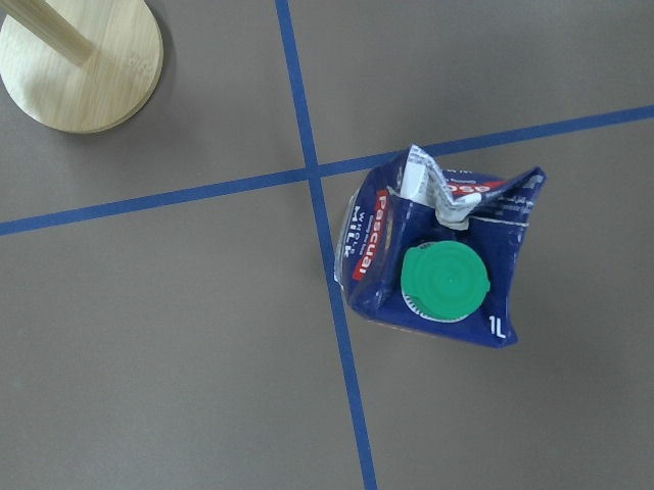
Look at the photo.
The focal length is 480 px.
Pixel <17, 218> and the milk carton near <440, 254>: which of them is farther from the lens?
Pixel <17, 218>.

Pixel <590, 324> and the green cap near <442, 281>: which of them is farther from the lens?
Pixel <590, 324>.

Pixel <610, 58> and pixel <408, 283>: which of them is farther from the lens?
Pixel <610, 58>.

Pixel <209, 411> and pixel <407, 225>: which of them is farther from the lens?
Pixel <209, 411>.

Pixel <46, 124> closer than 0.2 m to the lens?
No.

